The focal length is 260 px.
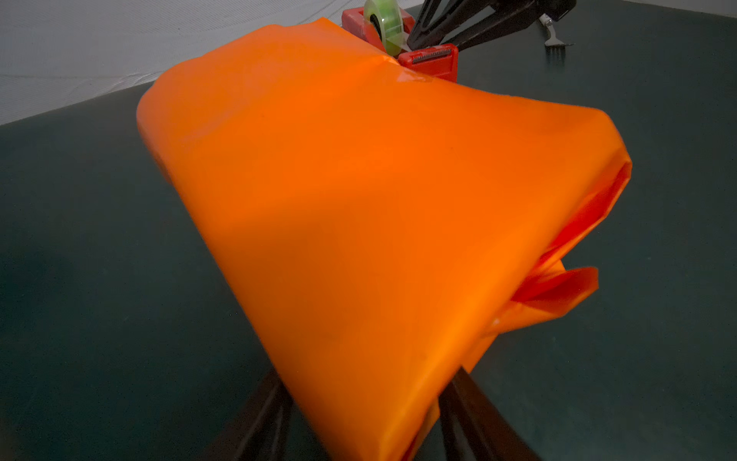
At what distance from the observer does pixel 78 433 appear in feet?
0.38

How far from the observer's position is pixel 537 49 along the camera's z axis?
13.01 inches

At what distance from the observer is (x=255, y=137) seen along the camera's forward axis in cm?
10.5

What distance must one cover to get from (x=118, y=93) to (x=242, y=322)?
0.40m

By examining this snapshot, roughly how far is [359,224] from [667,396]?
0.15 m

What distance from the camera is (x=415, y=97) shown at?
11.5 centimetres

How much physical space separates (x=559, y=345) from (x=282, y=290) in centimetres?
13.5

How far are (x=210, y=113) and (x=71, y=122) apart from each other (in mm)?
352

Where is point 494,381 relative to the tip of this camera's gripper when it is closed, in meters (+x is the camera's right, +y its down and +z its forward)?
(0.060, 0.017, 0.024)

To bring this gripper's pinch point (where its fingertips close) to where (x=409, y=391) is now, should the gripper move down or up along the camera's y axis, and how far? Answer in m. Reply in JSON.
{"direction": "up", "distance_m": 0.018}

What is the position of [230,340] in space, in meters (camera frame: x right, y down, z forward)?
(-0.071, 0.059, 0.137)

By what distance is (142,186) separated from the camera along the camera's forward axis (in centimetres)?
22.1

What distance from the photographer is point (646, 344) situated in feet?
0.40

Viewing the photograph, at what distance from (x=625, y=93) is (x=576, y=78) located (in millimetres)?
46

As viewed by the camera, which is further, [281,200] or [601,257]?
[601,257]

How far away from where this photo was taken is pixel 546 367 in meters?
0.12

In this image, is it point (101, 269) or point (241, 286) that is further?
point (101, 269)

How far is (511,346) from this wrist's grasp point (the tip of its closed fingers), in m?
0.08

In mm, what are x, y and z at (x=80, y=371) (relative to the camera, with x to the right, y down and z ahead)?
(-148, 72, 133)

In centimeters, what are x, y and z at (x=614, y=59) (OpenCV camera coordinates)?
(28.9, -17.6, 29.6)

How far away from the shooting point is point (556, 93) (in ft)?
0.86

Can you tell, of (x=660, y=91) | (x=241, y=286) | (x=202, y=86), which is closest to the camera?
(x=241, y=286)

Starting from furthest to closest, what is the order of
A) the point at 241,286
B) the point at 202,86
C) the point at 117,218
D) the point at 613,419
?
the point at 117,218, the point at 202,86, the point at 613,419, the point at 241,286

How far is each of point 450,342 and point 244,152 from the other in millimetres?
93

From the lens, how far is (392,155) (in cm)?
9.0

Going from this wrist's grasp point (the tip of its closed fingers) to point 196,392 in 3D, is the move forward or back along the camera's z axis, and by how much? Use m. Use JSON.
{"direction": "forward", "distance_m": 0.030}

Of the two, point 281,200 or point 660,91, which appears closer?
point 281,200
